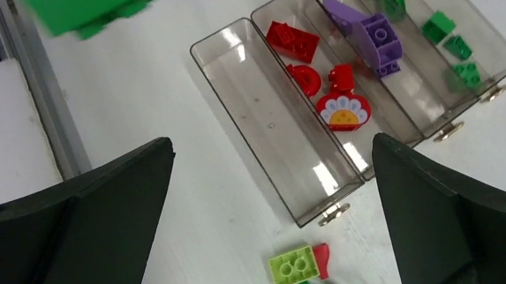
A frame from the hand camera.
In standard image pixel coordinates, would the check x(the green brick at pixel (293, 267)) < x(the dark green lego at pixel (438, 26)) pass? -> Yes.
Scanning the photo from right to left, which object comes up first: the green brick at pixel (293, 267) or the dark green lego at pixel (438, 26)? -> The dark green lego.
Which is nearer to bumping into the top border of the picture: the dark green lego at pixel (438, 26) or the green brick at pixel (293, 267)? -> The dark green lego.
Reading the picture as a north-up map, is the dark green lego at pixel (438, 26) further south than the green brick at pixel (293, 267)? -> No.
